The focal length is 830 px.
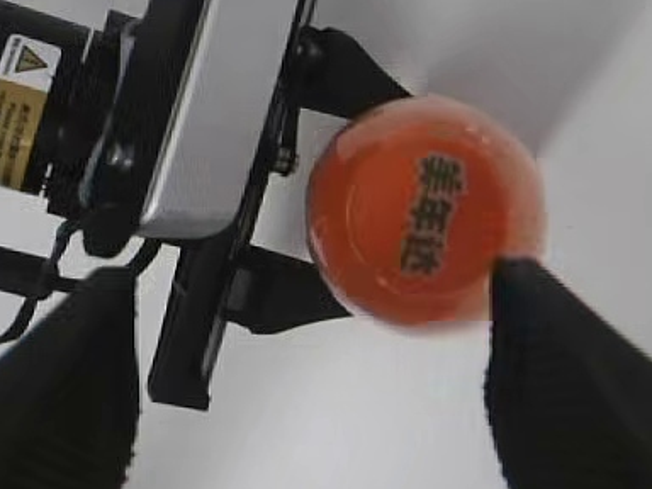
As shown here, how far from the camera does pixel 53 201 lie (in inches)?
9.57

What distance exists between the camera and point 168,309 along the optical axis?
285 mm

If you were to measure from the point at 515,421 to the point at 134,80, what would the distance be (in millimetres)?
124

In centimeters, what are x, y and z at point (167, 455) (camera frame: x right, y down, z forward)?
(-7.3, 9.6, 39.7)

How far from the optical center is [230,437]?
39.2cm

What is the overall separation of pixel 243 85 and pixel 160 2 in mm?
28

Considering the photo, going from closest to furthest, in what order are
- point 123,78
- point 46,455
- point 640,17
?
point 46,455 < point 123,78 < point 640,17

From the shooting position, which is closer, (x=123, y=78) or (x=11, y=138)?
(x=123, y=78)

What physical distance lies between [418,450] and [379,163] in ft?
0.82

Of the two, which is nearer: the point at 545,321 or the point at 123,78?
the point at 545,321

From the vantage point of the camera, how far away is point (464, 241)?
5.89 inches

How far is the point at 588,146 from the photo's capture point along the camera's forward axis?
36.3cm

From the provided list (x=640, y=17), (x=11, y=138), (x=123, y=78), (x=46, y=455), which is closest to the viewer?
(x=46, y=455)

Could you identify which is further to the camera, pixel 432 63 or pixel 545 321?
pixel 432 63

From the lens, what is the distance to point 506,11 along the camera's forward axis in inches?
14.32

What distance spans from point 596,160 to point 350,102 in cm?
13.9

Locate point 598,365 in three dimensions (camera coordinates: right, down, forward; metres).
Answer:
(0.029, 0.013, 0.090)

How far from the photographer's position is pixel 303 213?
381mm

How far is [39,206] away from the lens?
0.40 metres

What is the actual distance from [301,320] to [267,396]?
0.12m

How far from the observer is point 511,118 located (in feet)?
1.20

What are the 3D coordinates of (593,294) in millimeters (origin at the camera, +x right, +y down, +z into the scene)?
(116, 21, 366)
